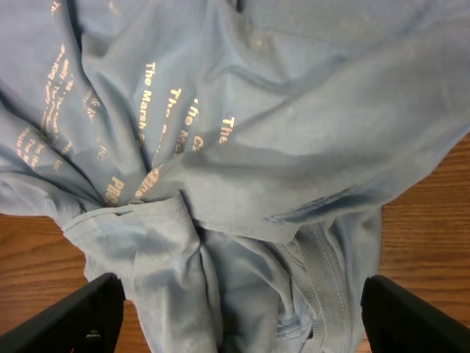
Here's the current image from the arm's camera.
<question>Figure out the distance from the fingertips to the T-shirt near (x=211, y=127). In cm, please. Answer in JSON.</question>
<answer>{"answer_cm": 15.6}</answer>
